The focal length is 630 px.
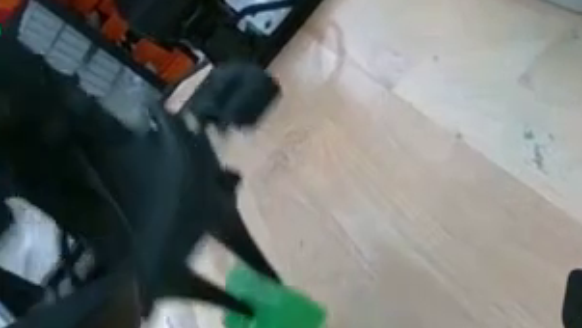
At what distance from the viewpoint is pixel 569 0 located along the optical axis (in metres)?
0.36

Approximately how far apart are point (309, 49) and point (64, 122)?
0.38 meters

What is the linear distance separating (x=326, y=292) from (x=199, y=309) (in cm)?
14.2

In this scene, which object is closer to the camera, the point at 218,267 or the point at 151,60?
the point at 218,267

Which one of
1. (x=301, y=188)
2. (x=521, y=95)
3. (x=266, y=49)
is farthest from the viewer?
(x=266, y=49)

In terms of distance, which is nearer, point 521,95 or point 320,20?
point 521,95

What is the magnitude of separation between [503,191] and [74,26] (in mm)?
2513

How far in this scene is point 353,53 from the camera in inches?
21.31

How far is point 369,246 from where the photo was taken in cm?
39.4

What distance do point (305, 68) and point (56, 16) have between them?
2236mm

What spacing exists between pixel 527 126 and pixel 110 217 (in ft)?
0.76

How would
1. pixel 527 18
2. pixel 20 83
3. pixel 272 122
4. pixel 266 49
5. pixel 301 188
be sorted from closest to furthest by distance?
pixel 20 83, pixel 527 18, pixel 301 188, pixel 272 122, pixel 266 49

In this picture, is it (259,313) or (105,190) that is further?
(259,313)

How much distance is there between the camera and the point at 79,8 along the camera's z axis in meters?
2.56

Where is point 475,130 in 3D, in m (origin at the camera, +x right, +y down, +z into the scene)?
(0.112, -0.020, 0.382)

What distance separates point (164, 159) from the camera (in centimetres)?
24.6

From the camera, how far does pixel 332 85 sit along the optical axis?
538 mm

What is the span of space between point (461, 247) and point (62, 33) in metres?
2.54

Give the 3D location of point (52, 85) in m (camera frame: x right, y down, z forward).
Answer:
(-0.101, -0.033, 0.264)

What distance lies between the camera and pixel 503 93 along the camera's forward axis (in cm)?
38.0

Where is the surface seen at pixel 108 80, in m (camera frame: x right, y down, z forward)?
(-0.800, -0.366, 2.744)

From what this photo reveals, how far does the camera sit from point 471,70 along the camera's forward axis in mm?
414

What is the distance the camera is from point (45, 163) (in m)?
0.26
